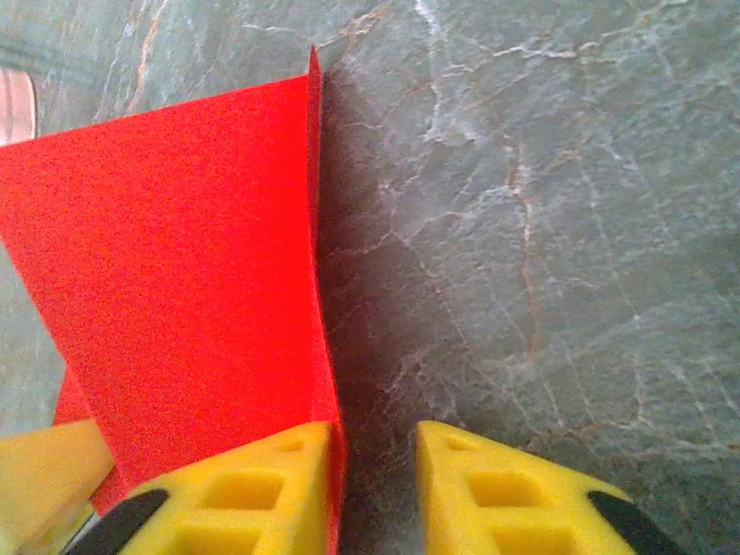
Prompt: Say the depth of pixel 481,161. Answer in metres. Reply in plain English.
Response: Its depth is about 0.094m.

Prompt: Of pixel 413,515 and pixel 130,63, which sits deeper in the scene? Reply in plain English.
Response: Pixel 130,63 is deeper.

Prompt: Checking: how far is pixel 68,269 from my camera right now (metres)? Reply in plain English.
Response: The camera is 0.121m from pixel 68,269.

